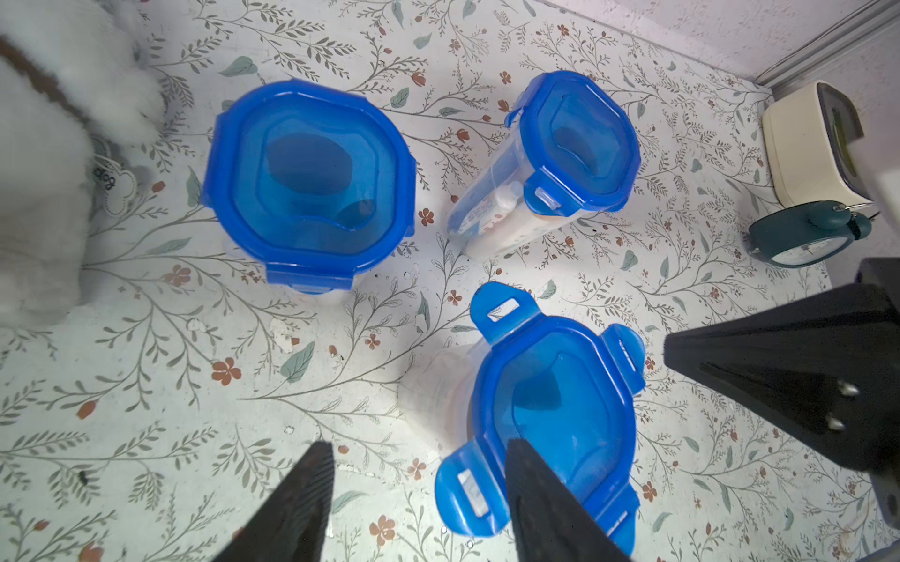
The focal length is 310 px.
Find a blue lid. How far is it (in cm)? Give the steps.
Location: (326, 229)
Edges: (241, 97), (380, 261)
Size in the image = √((380 − 241)² + (261 − 97)²) = 215 px
Real size ≈ 8.6 cm
Distance from the camera = focal length × real size / size in the image = 310 × 8.6 / 215 = 12.4 cm
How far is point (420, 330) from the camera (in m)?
0.279
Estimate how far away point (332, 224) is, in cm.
13.1
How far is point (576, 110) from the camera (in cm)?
19.5
